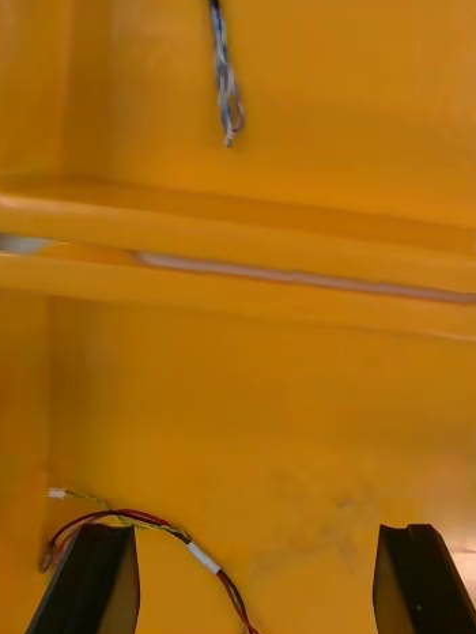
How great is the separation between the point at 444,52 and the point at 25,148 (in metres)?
0.19

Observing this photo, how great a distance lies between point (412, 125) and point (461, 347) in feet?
0.38

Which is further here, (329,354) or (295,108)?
(329,354)

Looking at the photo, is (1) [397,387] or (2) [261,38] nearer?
(2) [261,38]

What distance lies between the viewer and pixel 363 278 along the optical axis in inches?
7.76

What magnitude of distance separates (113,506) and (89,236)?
0.17m

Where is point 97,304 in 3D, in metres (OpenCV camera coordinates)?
(-0.071, -0.007, 0.274)

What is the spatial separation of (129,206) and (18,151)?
0.06 metres

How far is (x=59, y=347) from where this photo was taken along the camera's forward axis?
281mm

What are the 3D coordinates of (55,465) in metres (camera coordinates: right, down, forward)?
(-0.099, 0.080, 0.299)

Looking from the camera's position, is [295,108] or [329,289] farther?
[295,108]

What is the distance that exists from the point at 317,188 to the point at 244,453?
0.14 meters

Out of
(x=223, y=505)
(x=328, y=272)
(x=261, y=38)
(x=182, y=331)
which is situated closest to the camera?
(x=328, y=272)

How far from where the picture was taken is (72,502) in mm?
304

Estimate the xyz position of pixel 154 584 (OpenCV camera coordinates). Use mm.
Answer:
(-48, 152, 318)

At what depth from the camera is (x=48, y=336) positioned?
27.9 cm

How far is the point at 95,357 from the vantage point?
28.1cm

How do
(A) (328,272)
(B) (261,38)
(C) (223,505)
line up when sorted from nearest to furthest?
(A) (328,272) → (B) (261,38) → (C) (223,505)

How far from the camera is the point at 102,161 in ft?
0.83

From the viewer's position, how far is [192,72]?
9.39 inches

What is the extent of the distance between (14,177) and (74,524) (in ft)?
0.64

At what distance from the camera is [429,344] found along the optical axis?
273 mm

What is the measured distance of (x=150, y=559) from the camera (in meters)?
0.31
